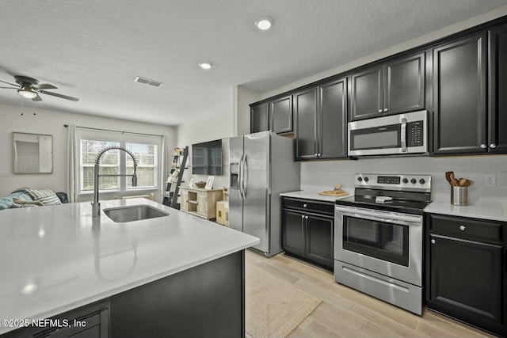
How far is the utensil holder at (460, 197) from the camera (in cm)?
206.2
